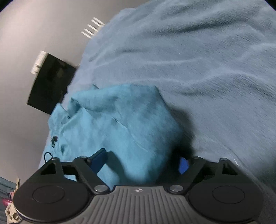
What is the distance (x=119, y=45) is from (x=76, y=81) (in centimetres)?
47.7

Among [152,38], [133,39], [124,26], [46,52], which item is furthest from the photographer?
[46,52]

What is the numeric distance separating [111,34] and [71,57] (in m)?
1.31

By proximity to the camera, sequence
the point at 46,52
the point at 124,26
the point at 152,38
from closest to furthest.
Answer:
the point at 152,38
the point at 124,26
the point at 46,52

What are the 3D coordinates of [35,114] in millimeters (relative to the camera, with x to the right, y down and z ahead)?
(-1653, -69, 1566)

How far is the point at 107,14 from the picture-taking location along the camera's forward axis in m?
1.30

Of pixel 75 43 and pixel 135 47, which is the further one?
pixel 75 43

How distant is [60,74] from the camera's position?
1377 mm

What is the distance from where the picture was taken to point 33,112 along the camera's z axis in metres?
1.54

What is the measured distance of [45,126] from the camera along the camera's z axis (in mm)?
1749

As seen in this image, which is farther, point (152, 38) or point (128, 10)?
point (128, 10)

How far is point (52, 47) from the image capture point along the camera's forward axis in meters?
1.25

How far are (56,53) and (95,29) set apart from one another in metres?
0.62

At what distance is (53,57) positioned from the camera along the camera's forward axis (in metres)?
1.21

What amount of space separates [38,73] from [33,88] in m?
0.22

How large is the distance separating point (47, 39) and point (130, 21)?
5.169 ft

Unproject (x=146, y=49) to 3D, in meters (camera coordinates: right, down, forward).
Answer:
(0.018, -0.162, 0.271)

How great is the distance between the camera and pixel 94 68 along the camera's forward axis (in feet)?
1.71

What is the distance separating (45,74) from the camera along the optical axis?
1.27 m

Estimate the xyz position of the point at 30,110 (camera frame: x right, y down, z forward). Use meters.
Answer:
(-1.699, -0.138, 1.498)

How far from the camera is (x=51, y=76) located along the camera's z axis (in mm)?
1326

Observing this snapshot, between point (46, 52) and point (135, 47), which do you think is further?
point (46, 52)

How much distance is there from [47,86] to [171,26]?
67.49 inches
